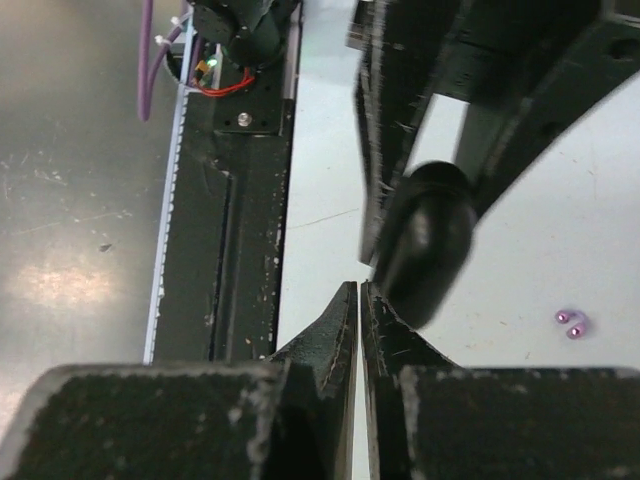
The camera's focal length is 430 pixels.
Input: i need the depth for point (x=61, y=67)
Output: 0.520 m
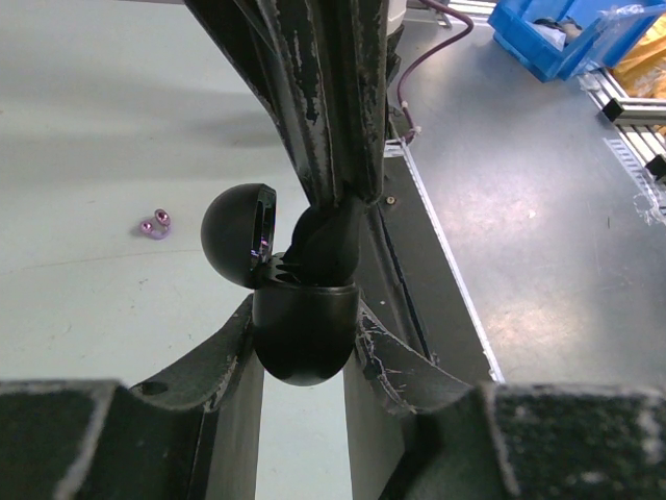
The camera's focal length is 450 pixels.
Input: i need the depth for point (x=515, y=108)
Output: 0.679 m
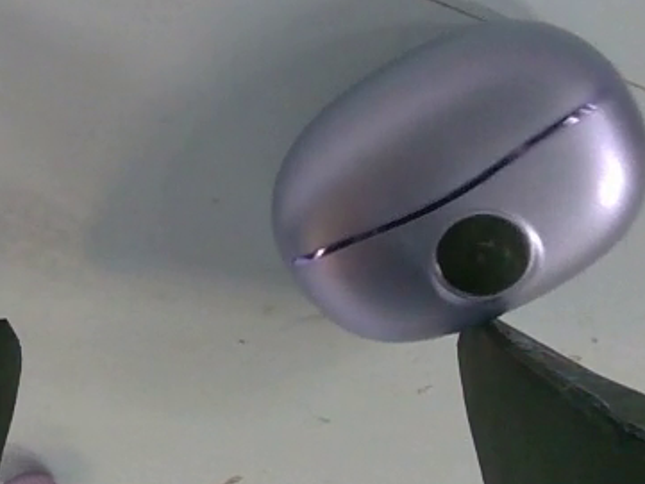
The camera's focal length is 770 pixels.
Input: i need the depth for point (x=424, y=181)
Output: 0.123 m
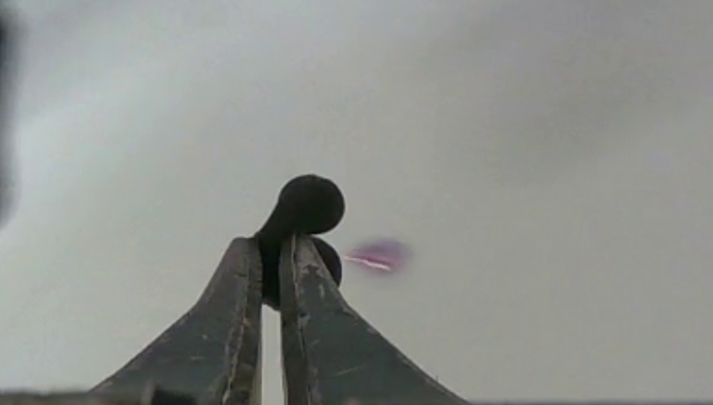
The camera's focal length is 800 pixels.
Input: i need the depth for point (x=329, y=314)
Output: 0.103 m
